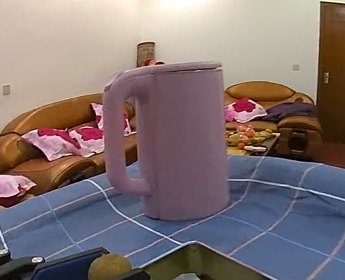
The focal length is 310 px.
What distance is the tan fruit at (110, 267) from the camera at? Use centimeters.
15.8 centimeters.
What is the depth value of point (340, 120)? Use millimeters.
3897 millimeters.
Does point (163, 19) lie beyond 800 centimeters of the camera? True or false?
False.
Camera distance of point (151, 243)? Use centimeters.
36.5 centimeters.
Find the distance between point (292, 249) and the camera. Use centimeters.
31.3 centimeters.
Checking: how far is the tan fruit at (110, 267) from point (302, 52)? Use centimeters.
437.3 centimeters.
